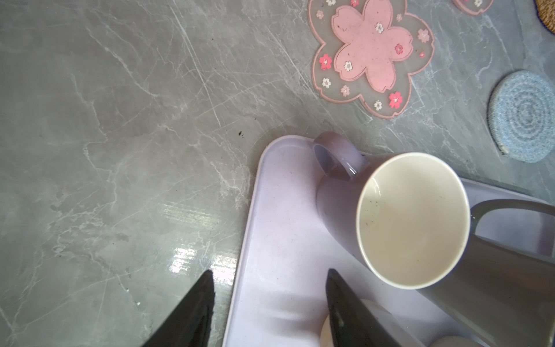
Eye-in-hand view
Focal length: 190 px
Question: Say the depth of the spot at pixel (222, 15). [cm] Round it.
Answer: About 20cm from the camera.

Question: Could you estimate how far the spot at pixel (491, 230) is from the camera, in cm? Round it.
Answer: I'd estimate 24cm.

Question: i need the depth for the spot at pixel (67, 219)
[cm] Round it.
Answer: It's 18cm away.

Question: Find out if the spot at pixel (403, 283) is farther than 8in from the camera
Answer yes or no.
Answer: no

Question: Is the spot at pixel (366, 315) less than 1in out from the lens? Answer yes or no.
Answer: no

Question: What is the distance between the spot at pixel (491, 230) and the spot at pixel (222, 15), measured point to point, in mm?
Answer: Looks like 393mm.

